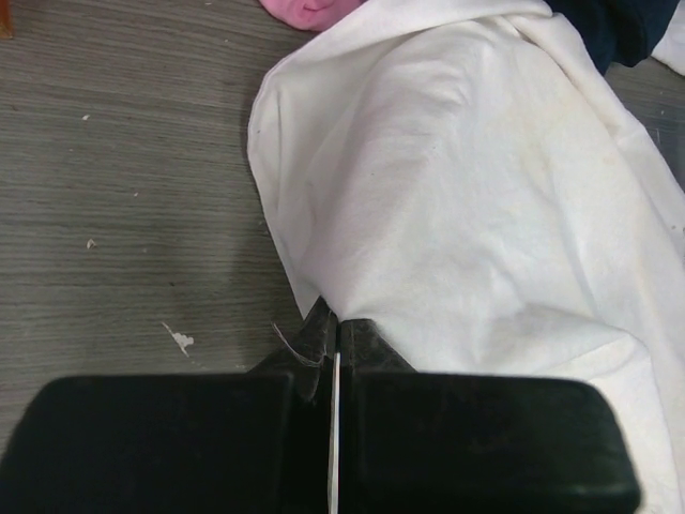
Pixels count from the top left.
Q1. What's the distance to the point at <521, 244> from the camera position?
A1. 22.2cm

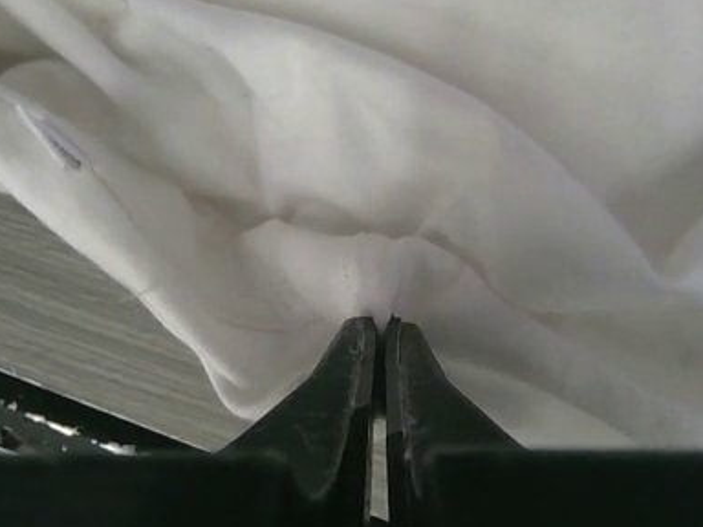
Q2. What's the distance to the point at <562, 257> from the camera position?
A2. 14.5cm

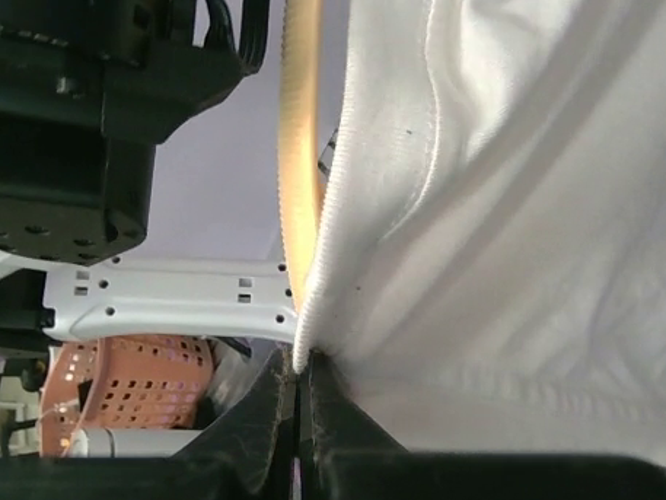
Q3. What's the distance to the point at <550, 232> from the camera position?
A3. 16.8cm

